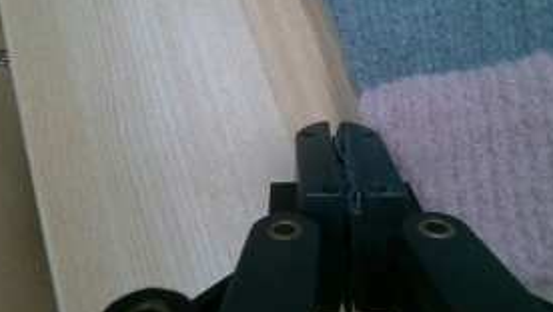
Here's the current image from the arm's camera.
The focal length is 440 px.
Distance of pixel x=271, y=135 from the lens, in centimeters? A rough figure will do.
13cm
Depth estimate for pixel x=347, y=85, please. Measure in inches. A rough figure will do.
5in
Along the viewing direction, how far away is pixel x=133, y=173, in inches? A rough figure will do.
5in
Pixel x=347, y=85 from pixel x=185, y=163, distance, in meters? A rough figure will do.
0.05m
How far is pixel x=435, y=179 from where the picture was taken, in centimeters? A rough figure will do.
8cm
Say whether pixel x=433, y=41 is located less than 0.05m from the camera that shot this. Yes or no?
no
